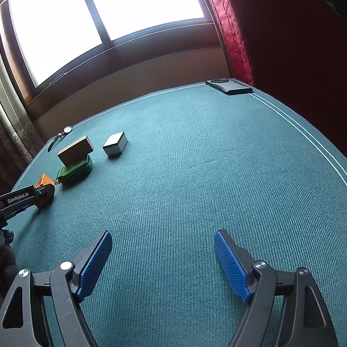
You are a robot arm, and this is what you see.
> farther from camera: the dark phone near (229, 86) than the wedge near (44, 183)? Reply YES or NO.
YES.
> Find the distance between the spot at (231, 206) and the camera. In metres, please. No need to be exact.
0.14
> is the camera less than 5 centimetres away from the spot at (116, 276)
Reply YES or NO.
NO.
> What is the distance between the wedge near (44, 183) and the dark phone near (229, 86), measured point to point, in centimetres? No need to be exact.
47
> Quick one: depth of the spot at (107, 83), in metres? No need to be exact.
0.61
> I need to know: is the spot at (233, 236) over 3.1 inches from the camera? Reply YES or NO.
YES.
